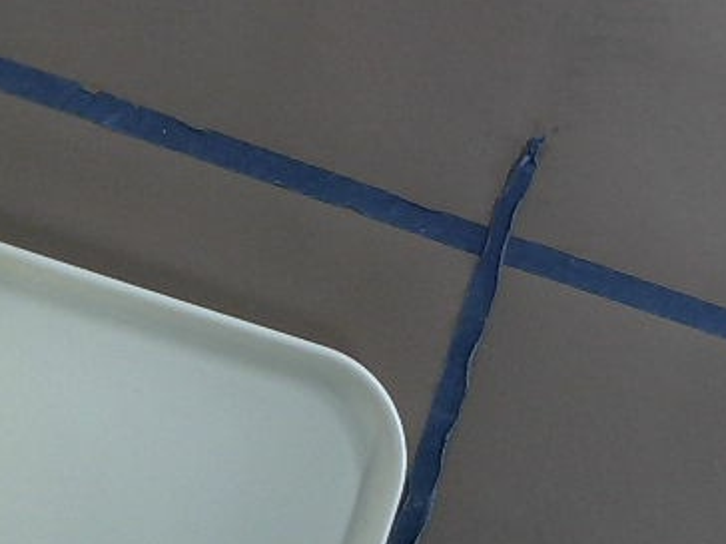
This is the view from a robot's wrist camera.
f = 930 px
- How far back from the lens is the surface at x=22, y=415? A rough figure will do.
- Around 11 inches.
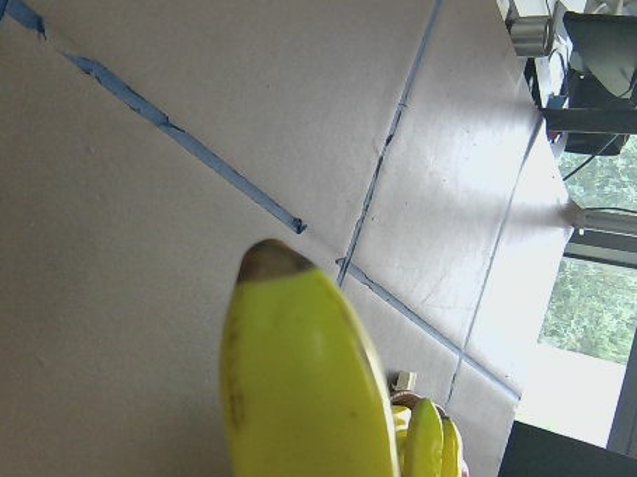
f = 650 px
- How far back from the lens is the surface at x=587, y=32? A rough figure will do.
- Around 39 inches.
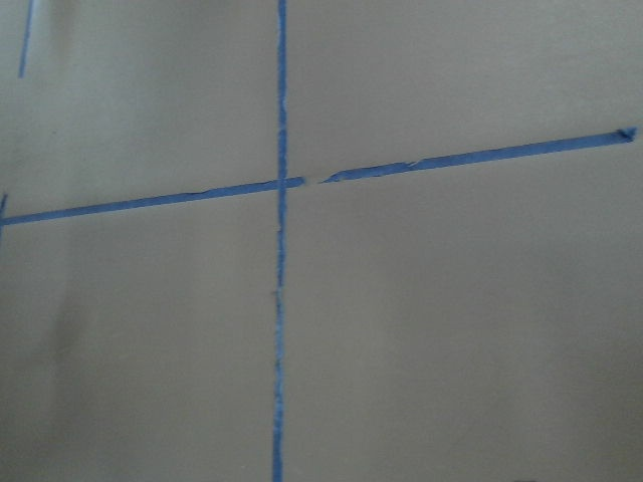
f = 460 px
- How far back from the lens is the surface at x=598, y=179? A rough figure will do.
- Around 15 inches.
